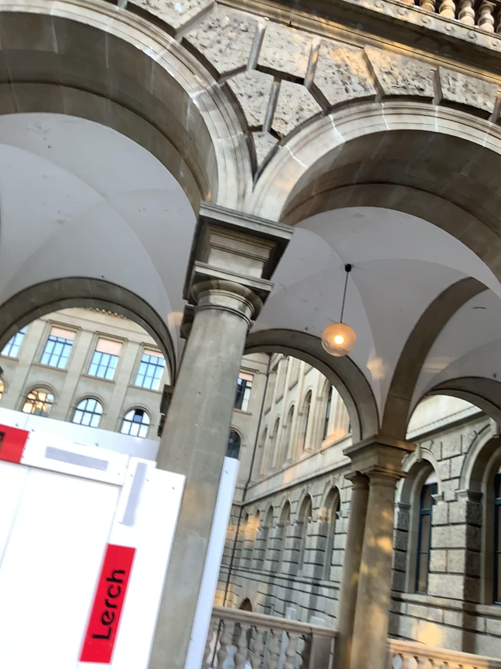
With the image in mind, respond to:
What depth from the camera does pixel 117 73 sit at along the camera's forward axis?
14.2ft

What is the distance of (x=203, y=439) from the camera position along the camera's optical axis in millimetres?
3113

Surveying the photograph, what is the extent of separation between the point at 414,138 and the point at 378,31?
0.96 meters

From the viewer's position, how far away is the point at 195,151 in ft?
14.6

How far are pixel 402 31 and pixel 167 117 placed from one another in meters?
2.04

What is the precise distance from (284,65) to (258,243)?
5.04 feet

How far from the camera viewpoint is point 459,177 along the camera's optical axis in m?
4.63

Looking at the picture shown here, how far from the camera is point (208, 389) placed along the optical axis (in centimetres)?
319

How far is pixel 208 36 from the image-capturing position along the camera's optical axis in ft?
13.5

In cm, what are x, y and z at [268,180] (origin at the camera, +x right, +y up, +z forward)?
(13, 101, 383)

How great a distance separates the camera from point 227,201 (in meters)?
3.67

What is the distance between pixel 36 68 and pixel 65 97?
1.14ft

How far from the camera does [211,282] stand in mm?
3455

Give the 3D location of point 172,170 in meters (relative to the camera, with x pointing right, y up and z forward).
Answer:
(-0.67, 1.36, 4.80)

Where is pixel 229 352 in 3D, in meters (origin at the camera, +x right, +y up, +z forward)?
(-0.12, -0.15, 3.26)

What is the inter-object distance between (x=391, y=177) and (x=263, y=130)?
4.73 feet

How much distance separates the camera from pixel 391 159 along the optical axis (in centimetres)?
457
